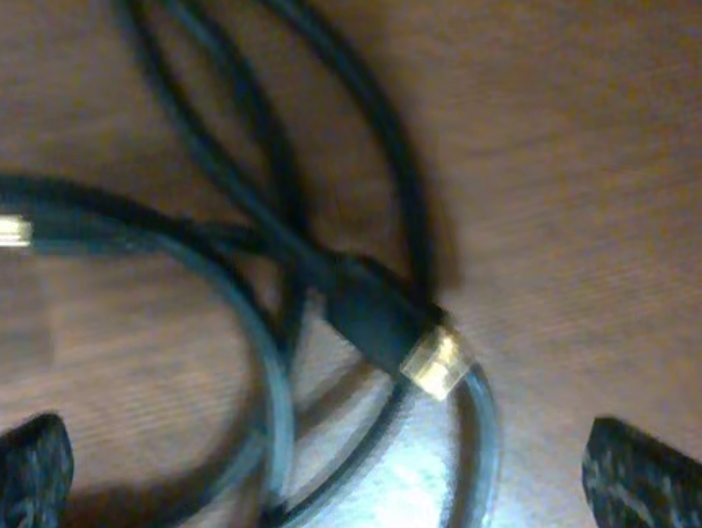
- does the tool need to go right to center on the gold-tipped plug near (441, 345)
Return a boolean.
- true
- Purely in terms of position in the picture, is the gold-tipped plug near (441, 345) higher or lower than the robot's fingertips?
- higher
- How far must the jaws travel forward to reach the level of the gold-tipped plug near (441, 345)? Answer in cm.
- 2.0cm
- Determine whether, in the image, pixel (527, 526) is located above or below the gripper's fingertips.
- below
